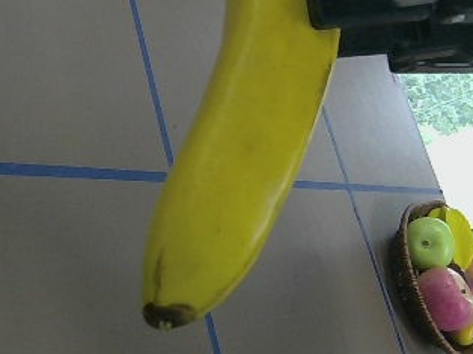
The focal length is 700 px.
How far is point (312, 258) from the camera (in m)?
0.83
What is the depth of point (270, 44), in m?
0.23
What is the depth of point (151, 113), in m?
0.70
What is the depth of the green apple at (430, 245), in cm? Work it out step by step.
Actual size ≈ 7.1 cm
Edges: (430, 217), (430, 267)
Apparent size = 267 - 217 = 50 px
Depth = focal length * actual size / apparent size = 700 * 7.1 / 50 = 99.4 cm
